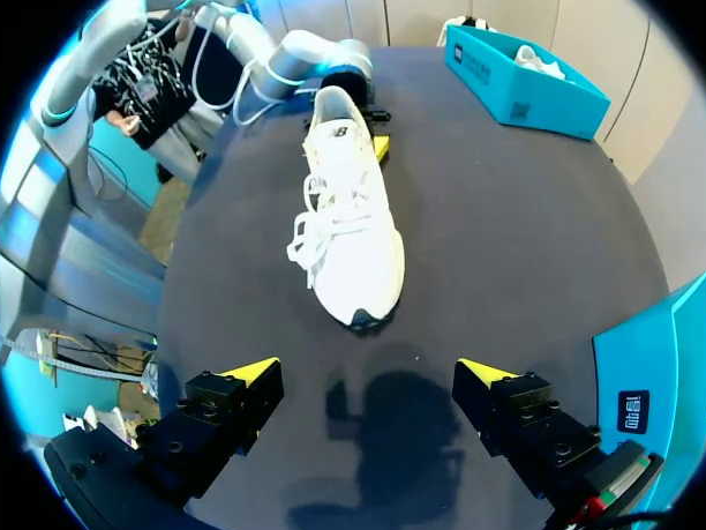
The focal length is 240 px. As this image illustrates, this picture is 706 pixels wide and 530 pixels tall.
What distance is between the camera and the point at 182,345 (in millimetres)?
281

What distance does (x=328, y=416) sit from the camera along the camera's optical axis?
0.22 metres

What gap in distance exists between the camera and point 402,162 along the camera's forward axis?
33.8 cm

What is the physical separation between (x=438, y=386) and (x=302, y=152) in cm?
40.1

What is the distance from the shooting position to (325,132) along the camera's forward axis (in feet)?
0.77

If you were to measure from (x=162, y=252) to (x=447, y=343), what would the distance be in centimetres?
203.1

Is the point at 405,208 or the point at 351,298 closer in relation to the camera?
the point at 351,298

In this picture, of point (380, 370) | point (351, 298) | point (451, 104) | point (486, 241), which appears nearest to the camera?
point (351, 298)

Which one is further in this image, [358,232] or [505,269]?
[505,269]

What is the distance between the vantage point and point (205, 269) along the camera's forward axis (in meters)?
0.32

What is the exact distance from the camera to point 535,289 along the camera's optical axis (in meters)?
0.23

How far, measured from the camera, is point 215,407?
0.06m

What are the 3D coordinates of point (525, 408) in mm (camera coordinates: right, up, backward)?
(60, -50, -58)

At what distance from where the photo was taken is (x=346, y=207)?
0.22m

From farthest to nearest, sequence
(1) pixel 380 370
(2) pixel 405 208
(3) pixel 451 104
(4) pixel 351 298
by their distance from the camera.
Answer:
(3) pixel 451 104, (2) pixel 405 208, (1) pixel 380 370, (4) pixel 351 298

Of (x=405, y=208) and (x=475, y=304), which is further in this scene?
(x=405, y=208)

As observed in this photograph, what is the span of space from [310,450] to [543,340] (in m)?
0.29

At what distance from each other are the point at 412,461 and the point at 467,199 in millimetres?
328

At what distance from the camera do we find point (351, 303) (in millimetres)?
207

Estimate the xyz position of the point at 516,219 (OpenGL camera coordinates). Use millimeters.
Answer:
(218, 63, -270)

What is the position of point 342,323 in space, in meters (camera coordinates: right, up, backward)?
(-0.012, -0.064, -0.259)

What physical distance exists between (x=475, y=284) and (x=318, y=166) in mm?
213

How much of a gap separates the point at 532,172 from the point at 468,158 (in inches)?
4.54
